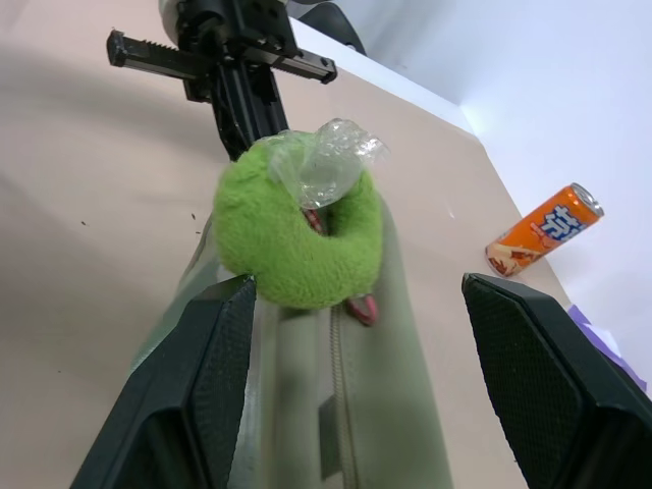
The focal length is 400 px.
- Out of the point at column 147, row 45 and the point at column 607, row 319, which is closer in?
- The point at column 147, row 45 is closest.
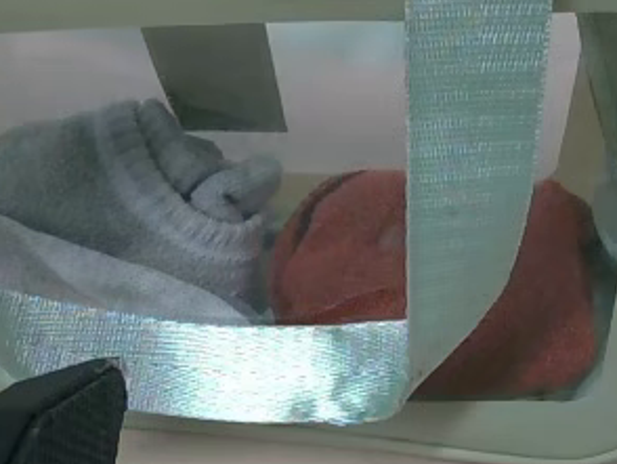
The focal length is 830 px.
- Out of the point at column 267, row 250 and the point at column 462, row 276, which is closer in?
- The point at column 462, row 276 is closest.
